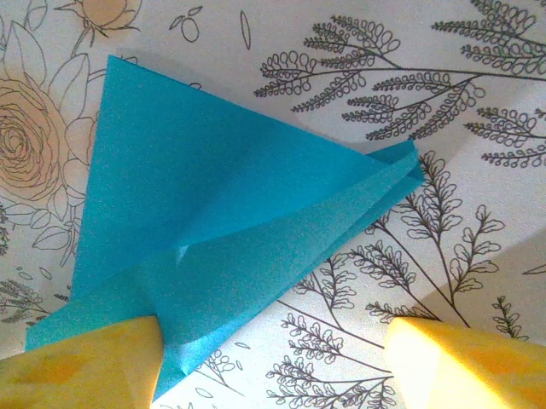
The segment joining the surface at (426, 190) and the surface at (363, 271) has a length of 2.6 cm.
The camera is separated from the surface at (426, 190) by 7.9 cm.
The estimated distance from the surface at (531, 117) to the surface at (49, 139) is 12.8 cm.
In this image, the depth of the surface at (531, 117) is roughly 6.9 cm.
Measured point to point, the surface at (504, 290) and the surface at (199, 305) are 8.0 cm apart.
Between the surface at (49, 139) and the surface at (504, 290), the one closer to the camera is the surface at (504, 290).
